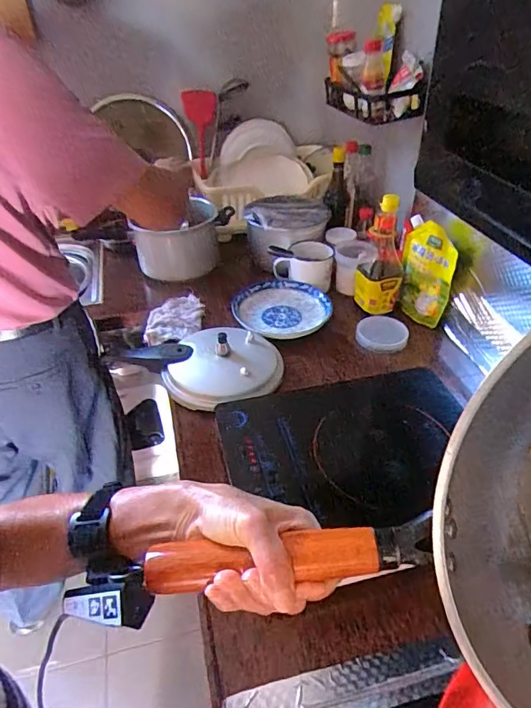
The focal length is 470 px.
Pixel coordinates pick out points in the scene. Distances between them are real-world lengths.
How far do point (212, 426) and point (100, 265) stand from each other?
2.392ft

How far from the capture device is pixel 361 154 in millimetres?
1130

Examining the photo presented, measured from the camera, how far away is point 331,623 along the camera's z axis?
0.551 meters

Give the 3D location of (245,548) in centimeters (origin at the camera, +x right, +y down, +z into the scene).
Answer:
(-1.3, 12.7, 31.0)

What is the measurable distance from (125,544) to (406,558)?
203mm

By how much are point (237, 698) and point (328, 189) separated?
106.8 cm

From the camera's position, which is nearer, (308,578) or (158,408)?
(308,578)

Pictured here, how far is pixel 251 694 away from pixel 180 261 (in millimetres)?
847

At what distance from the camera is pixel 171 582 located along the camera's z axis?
310 mm

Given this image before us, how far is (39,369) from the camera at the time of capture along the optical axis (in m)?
0.792

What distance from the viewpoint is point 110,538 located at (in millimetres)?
358

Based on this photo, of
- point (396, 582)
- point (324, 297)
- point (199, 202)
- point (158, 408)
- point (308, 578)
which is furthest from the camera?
point (158, 408)

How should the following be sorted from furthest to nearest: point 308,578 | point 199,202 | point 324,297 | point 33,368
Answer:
point 199,202 > point 324,297 > point 33,368 > point 308,578

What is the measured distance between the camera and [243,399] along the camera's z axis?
30.74 inches

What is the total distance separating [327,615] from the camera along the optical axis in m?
0.557

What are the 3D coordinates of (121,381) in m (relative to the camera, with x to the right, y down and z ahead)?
(-0.443, 0.083, 1.453)

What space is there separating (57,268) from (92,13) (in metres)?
0.822

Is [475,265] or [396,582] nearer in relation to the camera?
[396,582]

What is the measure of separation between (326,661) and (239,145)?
50.95 inches

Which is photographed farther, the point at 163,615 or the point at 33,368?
the point at 163,615

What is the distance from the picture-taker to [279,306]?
1043 millimetres

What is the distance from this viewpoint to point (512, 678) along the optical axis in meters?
0.345

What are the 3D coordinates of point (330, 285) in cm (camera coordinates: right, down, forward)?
(15.0, -15.6, 108.4)
